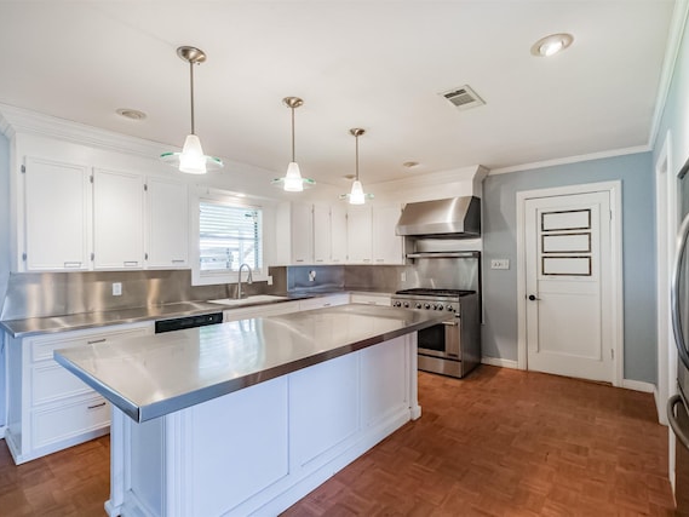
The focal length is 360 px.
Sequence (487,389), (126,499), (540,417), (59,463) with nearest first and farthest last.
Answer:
(126,499) < (59,463) < (540,417) < (487,389)

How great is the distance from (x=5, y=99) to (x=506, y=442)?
4.19m

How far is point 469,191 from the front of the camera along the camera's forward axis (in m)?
4.20

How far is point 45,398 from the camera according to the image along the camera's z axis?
2.56m

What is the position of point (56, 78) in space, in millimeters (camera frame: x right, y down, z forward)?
(-1699, -1067, 2173)

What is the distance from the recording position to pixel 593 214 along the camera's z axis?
3.73 m

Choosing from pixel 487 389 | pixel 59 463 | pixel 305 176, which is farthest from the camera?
pixel 305 176

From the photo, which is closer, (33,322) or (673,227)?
(673,227)

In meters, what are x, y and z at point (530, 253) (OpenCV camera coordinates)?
(2.17, -0.06, 4.10)

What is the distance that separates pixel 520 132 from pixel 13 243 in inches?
162

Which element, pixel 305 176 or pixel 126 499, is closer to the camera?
pixel 126 499

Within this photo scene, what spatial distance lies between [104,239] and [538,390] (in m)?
4.26

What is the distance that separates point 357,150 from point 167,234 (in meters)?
1.97

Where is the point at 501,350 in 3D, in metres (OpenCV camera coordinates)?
(1.93, 1.12, 4.32)

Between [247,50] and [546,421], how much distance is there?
340 centimetres

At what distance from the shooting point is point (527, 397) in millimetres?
3388

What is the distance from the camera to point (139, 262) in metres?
3.28

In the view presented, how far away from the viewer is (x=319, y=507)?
76.6 inches

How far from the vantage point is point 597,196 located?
3706mm

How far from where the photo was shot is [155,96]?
240 centimetres

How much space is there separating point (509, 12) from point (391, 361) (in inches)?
90.3

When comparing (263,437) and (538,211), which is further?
(538,211)

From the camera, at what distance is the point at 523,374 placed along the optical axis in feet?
13.2
